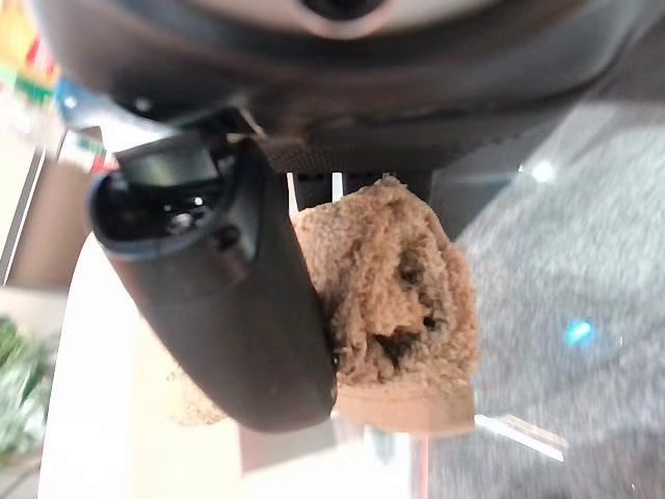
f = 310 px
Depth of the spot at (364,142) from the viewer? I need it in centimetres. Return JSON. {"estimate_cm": 6.2}
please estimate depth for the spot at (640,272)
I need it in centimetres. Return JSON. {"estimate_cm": 35.9}
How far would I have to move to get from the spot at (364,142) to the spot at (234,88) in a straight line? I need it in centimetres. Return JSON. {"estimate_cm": 2.5}
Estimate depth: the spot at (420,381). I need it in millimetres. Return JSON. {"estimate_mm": 98}
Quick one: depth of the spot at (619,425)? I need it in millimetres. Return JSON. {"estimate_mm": 339}
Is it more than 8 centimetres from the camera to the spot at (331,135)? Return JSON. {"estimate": false}
